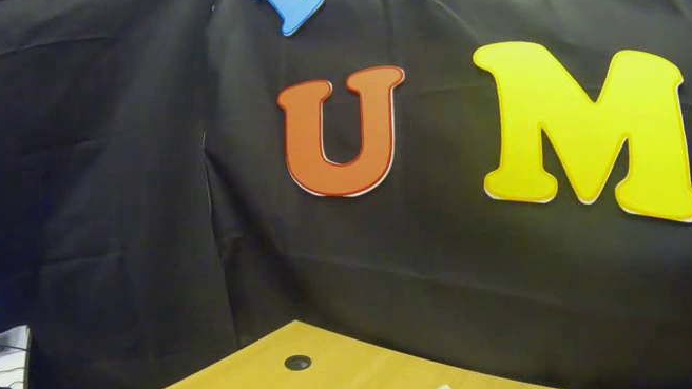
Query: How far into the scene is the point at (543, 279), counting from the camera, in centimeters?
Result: 45.6 cm
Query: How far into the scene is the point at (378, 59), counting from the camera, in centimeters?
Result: 62.7 cm
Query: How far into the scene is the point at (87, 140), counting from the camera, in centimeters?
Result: 76.0 cm
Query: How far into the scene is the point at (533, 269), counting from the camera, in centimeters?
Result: 46.8 cm
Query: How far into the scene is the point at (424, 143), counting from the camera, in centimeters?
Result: 58.4 cm
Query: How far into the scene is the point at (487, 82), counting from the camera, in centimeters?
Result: 50.7 cm
